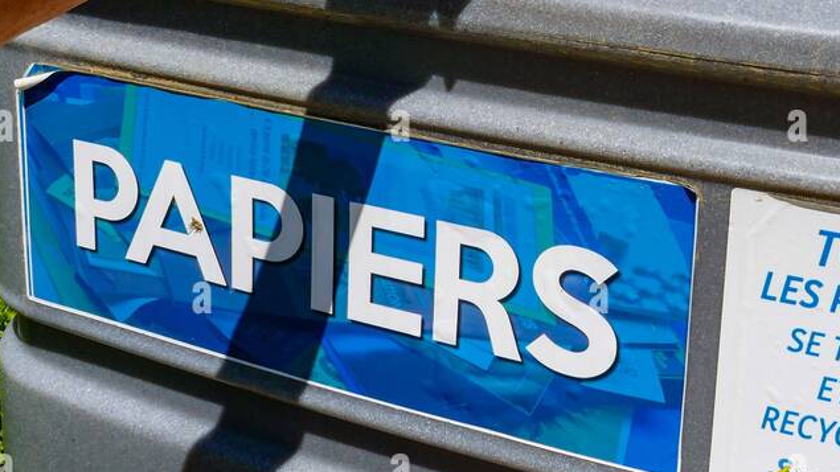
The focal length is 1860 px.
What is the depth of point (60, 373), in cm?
131.5
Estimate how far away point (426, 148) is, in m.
1.126
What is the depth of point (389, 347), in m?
1.163
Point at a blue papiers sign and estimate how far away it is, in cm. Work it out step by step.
Position in the image: (365, 262)
Opposite edges: (25, 169), (685, 351)
Span in pixels = √((685 − 25)² + (351 − 169)²) = 685 px
Physical span ≈ 42.4 cm
Depth = focal length × physical span / span in pixels = 1860 × 42.4 / 685 = 115.1 cm
